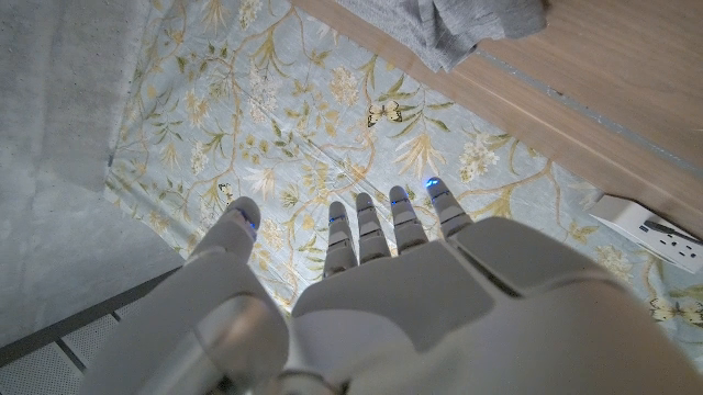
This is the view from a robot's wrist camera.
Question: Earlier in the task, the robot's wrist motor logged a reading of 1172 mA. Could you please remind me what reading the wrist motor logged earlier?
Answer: The wrist motor logged a reading of 1172 mA.

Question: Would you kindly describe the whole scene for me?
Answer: A pale robotic hand reaches over a light blue surface patterned with flowers, leaves and butterflies. A grey cloth lies on a wooden surface at the top, and a white object with dark slots and a dark item on it sits at the right. Plain grey areas fill the left side.

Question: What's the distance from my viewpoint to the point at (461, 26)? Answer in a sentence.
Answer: The camera is separated from the point at (461, 26) by 22.0 cm.

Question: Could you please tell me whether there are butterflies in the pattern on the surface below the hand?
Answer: Yes, there are.

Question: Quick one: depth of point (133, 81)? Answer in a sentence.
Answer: The distance from the camera to point (133, 81) is 83.2 cm.

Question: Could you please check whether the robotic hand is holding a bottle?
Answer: No, it isn't.

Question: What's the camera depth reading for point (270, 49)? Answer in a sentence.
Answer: The picture puts point (270, 49) at a depth of 64.9 cm.

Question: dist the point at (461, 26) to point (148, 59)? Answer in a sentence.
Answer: The direct distance between the point at (461, 26) and point (148, 59) works out to 98.2 cm.

